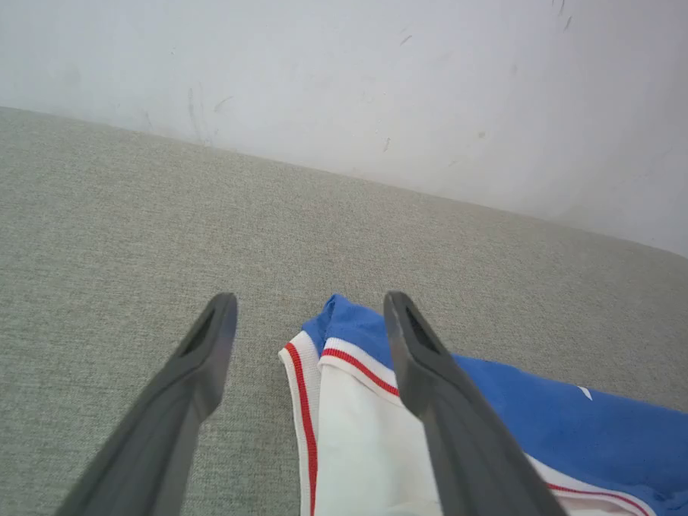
**Question:** Less than 500 mm from the camera: is that where pixel <132, 183> is?
A: Yes
B: No
**Answer:** A

**Question:** From this vantage point, how far off is pixel <511, 218>?
A: 432 mm
B: 744 mm
**Answer:** A

**Question:** how far away is pixel <673, 355> from the camera in this shot
A: 154 mm
B: 319 mm
**Answer:** B

**Question:** depth of pixel <122, 194>
A: 272 mm
B: 88 mm
C: 155 mm
D: 50 mm
**Answer:** A

